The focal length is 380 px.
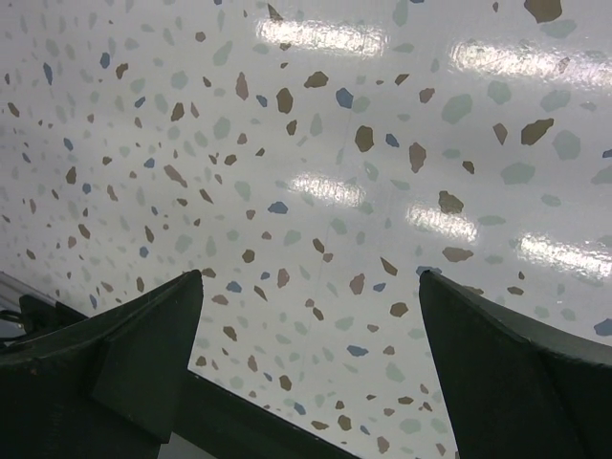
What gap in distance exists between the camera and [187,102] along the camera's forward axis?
332 mm

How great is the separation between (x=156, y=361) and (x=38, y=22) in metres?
0.437

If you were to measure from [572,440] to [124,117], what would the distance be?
0.410 metres

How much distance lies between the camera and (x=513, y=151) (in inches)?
9.50

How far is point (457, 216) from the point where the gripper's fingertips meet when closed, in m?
0.161

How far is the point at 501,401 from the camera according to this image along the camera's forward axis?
0.085 metres

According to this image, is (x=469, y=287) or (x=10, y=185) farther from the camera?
(x=10, y=185)

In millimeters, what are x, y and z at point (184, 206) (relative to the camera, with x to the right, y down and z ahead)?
(-128, -29, 371)

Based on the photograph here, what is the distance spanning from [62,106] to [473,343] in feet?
1.523

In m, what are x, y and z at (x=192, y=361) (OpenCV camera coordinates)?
(-0.142, 0.149, 0.440)

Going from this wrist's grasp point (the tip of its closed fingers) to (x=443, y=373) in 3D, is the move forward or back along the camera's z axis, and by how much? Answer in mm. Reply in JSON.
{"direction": "back", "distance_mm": 26}

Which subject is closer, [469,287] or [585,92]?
[585,92]

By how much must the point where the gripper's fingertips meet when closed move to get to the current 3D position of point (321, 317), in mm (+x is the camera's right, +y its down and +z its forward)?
(9, 57, 194)

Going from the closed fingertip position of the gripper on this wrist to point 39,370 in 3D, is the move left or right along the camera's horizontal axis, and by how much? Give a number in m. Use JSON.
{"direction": "left", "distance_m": 0.044}

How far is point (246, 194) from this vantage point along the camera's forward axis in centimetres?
33.6

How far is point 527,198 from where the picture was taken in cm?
24.6

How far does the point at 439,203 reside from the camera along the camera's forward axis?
0.886 ft

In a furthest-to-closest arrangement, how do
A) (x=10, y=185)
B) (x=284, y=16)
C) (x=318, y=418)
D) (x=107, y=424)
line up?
(x=10, y=185), (x=318, y=418), (x=284, y=16), (x=107, y=424)

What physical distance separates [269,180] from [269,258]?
0.073 m

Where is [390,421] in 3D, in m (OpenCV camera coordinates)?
(0.072, 0.173, 0.348)

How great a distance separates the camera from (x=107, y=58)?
0.355 metres

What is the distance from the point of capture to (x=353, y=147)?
28.4 centimetres

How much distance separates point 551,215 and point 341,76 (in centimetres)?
17.1

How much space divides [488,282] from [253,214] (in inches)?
7.87

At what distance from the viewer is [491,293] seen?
0.274 metres

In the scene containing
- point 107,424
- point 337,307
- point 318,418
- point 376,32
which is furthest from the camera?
point 318,418

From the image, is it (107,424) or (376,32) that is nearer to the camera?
(107,424)
